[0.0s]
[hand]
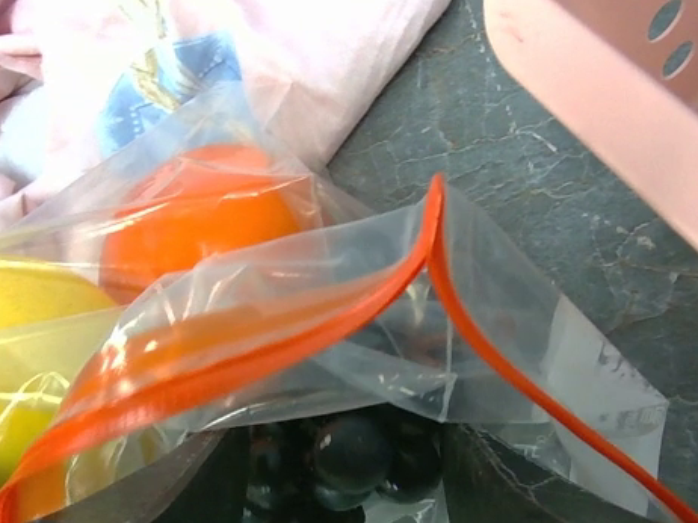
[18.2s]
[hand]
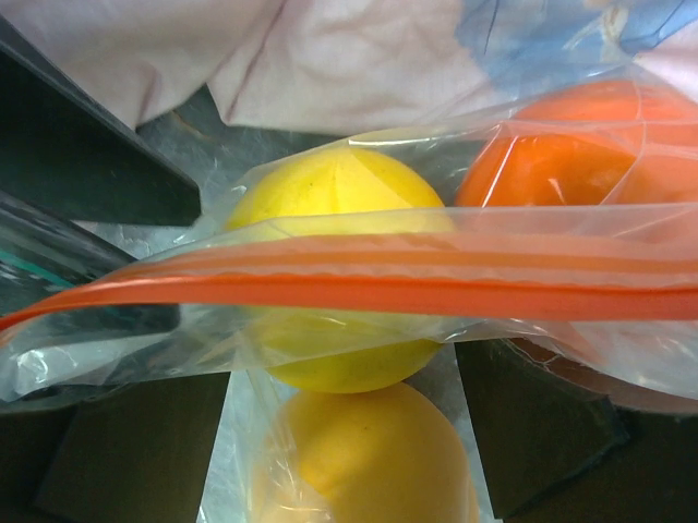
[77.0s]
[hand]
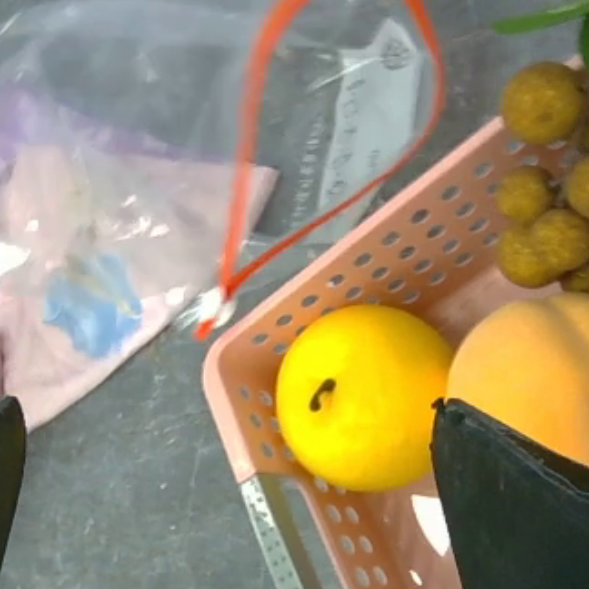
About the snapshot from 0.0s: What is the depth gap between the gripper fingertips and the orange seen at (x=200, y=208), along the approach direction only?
53mm
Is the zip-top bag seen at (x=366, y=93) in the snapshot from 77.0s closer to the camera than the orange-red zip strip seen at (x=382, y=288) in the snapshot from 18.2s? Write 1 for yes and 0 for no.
0
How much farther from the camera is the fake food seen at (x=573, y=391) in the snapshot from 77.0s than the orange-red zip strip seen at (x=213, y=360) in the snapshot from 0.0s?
107mm
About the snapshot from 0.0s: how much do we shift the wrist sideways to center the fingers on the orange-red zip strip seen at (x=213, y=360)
24mm to the left
